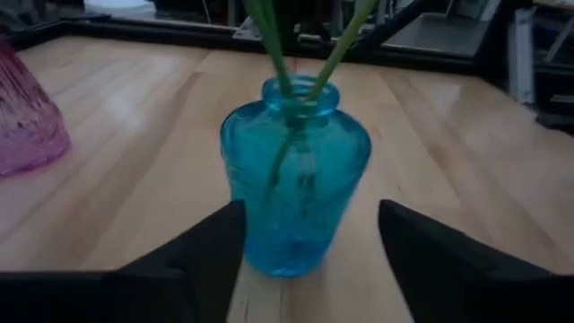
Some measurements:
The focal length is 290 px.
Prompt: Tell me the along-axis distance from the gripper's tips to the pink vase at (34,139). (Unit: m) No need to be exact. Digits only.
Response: 0.10

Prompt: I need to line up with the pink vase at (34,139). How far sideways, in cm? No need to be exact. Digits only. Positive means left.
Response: 19

